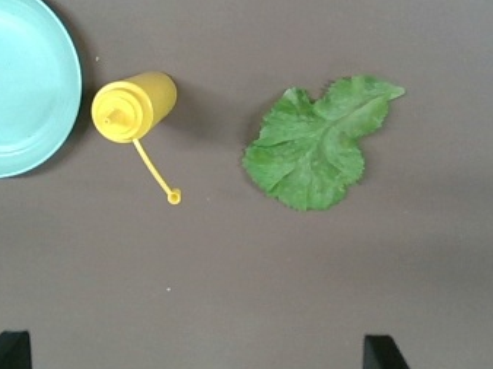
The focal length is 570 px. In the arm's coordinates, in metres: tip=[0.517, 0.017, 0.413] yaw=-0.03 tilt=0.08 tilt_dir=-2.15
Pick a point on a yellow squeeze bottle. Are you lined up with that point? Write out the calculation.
Yellow squeeze bottle: pixel (127, 107)
Spot straight below the gripper: (241, 126)
Error right in the picture ≈ -0.079 m
Error up in the picture ≈ 0.040 m
Picture right, in the arm's axes = (cos(yaw), sin(yaw)) = (cos(-0.03), sin(-0.03)) = (1.000, -0.030)
Picture up, in the arm's axes = (-sin(yaw), cos(yaw)) = (0.030, 1.000)
Move = error right × picture right + error up × picture up = -0.079 × (1.000, -0.030) + 0.040 × (0.030, 1.000) = (-0.078, 0.042) m
New position = tip + move = (0.517, 0.017) + (-0.078, 0.042) = (0.439, 0.059) m
Length of the move = √((-0.078)² + 0.042²) = 0.089 m
Lined up (within 0.02 m)? 0.089 ≥ 0.02, so no
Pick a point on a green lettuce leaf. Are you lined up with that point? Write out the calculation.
Green lettuce leaf: pixel (302, 161)
Spot straight below the gripper: (241, 126)
Error right in the picture ≈ 0.061 m
Error up in the picture ≈ -0.033 m
Picture right, in the arm's axes = (cos(yaw), sin(yaw)) = (cos(-0.03), sin(-0.03)) = (1.000, -0.030)
Picture up, in the arm's axes = (-sin(yaw), cos(yaw)) = (0.030, 1.000)
Move = error right × picture right + error up × picture up = 0.061 × (1.000, -0.030) + (-0.033) × (0.030, 1.000) = (0.060, -0.035) m
New position = tip + move = (0.517, 0.017) + (0.060, -0.035) = (0.577, -0.018) m
Length of the move = √(0.060² + (-0.035)²) = 0.069 m
Lined up (within 0.02 m)? 0.069 ≥ 0.02, so no
